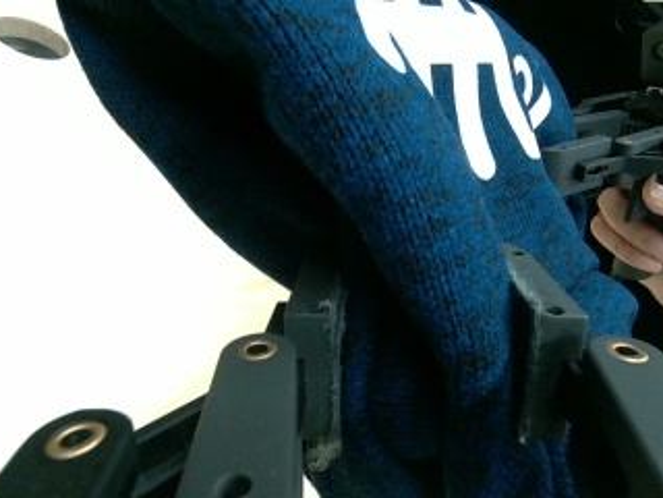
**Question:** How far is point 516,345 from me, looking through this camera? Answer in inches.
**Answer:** It's 3.0 in away.

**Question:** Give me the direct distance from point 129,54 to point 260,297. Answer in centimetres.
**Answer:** Looks like 25.3 cm.

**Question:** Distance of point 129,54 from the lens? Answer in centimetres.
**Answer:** 8.7 cm.

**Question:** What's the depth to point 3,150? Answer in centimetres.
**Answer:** Its depth is about 30.2 cm.

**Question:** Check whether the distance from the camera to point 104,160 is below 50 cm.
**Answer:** yes

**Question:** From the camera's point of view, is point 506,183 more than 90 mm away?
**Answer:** yes

